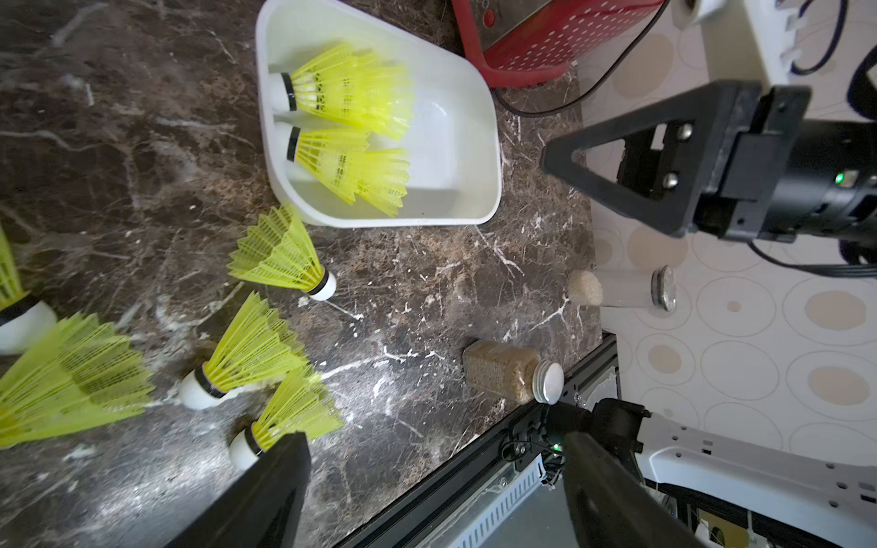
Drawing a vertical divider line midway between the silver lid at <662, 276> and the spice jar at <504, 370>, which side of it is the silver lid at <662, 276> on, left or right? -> Right
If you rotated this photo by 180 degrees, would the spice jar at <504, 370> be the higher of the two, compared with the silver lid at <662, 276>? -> Yes
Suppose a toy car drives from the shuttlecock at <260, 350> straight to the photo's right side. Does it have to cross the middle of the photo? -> Yes
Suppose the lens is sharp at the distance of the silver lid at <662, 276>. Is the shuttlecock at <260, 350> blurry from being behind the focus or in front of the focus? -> In front of the focus
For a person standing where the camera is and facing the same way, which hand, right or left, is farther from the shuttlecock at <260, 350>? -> Right
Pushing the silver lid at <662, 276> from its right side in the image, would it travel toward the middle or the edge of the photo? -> The middle
